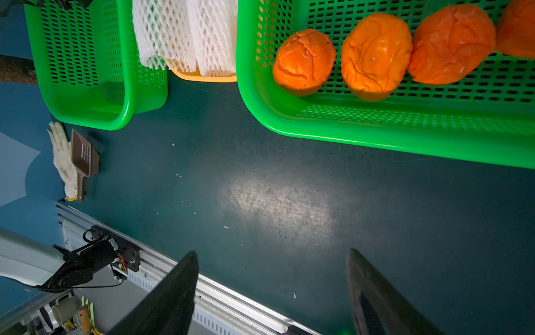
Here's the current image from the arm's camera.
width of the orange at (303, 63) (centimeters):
6
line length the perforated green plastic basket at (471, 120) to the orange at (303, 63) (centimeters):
17
